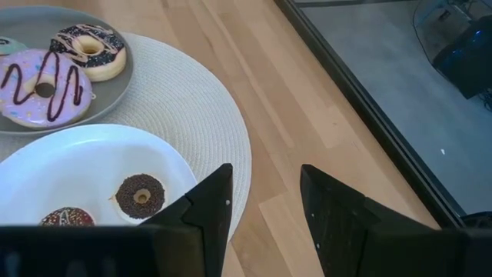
<question>From where the fingers are now, what move reaches the chocolate donut at (x=89, y=43)? Give all three directions. I need it in cm. Tell me briefly.</question>
<answer>Travel 20.4 centimeters to the left, 5.5 centimeters up and 23.2 centimeters forward.</answer>
<question>Check whether the pink donut at (x=34, y=66) sits less than 10 centimeters away from the jaw tips.</question>
<answer>no</answer>
<question>What's the horizontal offset of the grey plate at (x=31, y=24) from the tool tip in this view, in cm? Tell me briefly.</question>
<answer>I'd say 28.6 centimeters to the left.</answer>
<question>To aim the TCP right at the grey plate at (x=31, y=24), is that up or down in the image? Tell me briefly.</question>
<answer>It's up.</answer>
<question>From the tips of the fingers, how far forward along the approach axis is the white plate at (x=67, y=171), in cm? Tell me briefly.</question>
<answer>Approximately 12.9 centimeters.</answer>
<question>What side-to-side motion aligns the claw with the white plate at (x=67, y=171), in cm? Tell me briefly.</question>
<answer>Around 19.3 centimeters to the left.</answer>
<question>Guess how far the grey plate at (x=31, y=24) is from the lens. I need it in cm. Tell me briefly.</question>
<answer>Around 32.0 centimeters.</answer>
